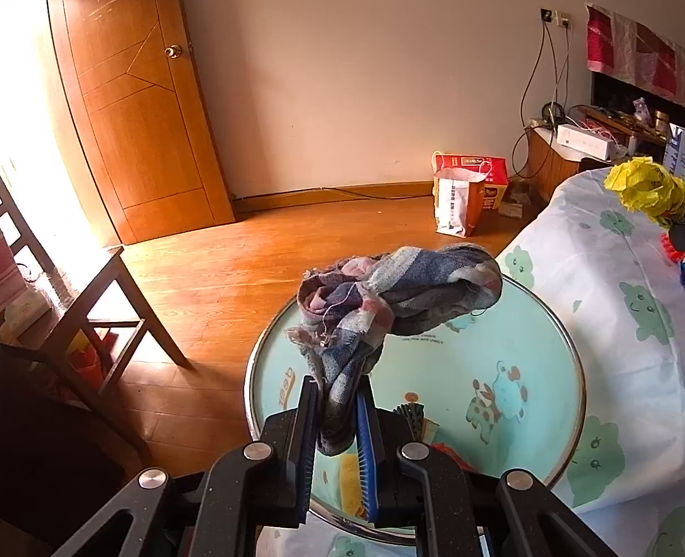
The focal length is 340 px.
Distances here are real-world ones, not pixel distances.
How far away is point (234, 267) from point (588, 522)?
1.46m

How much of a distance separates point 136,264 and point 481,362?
1.82m

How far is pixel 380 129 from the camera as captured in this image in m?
1.56

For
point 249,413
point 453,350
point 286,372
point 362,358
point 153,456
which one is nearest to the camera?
point 362,358

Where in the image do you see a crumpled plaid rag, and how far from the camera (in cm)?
[390,299], 11.5 cm

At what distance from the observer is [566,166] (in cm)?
119.1

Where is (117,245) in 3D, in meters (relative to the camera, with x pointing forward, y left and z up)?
(1.833, 1.426, 0.236)

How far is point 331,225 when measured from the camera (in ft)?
5.26

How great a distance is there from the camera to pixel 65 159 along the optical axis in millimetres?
1440

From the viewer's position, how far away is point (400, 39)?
1274 millimetres

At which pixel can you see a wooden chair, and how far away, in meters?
(75, 304), 0.607 meters

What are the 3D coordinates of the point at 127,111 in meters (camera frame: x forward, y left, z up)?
(1.324, 1.068, 0.864)

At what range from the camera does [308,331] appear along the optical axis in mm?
114

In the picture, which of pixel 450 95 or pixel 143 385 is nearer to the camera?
pixel 143 385

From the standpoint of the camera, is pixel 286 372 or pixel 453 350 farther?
pixel 453 350

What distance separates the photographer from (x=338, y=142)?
1.61m

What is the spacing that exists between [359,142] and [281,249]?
0.66m

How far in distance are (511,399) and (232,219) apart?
5.599 ft

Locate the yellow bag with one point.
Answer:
(648, 190)

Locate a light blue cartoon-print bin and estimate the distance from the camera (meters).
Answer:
(518,337), 0.251 meters

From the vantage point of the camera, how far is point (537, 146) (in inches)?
55.89
